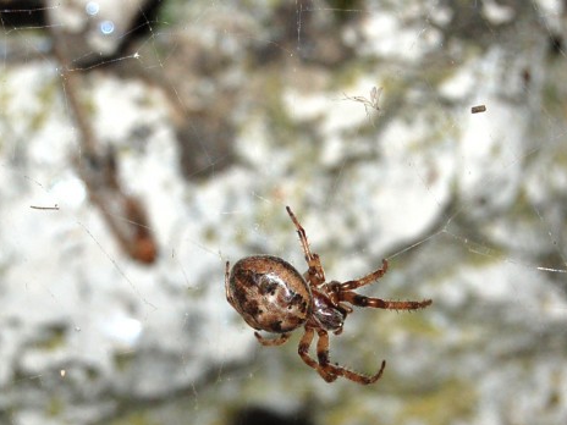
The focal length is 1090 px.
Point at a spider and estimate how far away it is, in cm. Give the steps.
Position in the image: (303, 304)
Opposite edges: (225, 272), (384, 360)
Apparent size = √((384 - 225)² + (360 - 272)²) = 182 px
Actual size ≈ 1.6 cm
Distance from the camera = focal length · actual size / apparent size = 1090 · 1.6 / 182 = 9.6 cm
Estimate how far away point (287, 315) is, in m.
0.10
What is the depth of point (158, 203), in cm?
10.7
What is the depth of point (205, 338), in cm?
10.9
